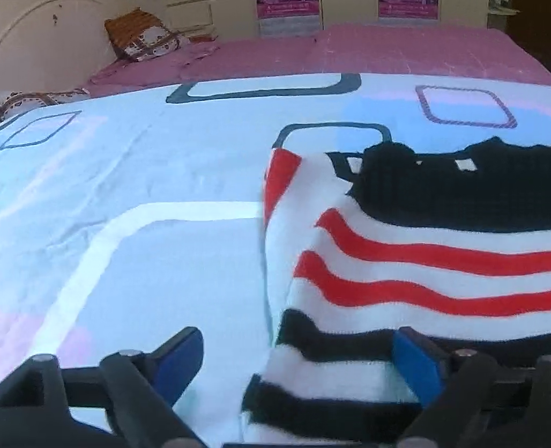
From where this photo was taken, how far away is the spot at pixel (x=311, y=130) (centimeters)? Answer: Roughly 37.5 centimeters
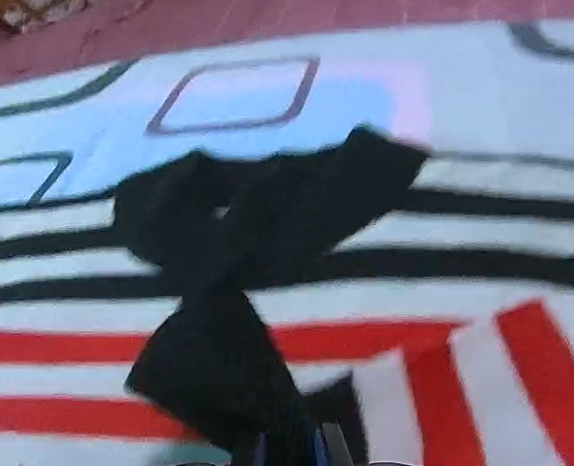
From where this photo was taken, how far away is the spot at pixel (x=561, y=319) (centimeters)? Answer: Roughly 20.9 centimeters
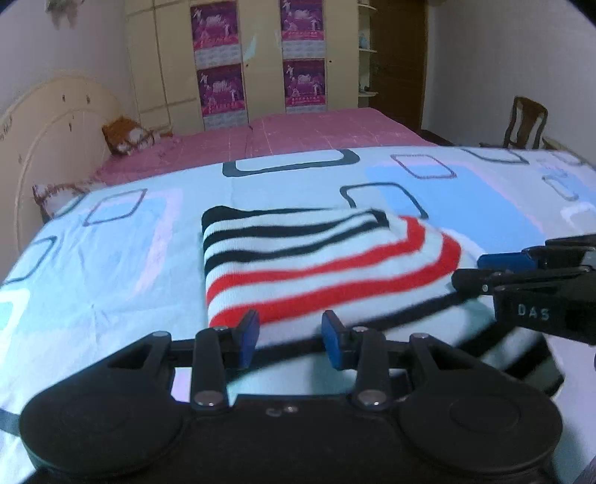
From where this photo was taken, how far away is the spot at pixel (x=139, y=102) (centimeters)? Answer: Roughly 188.1 centimeters
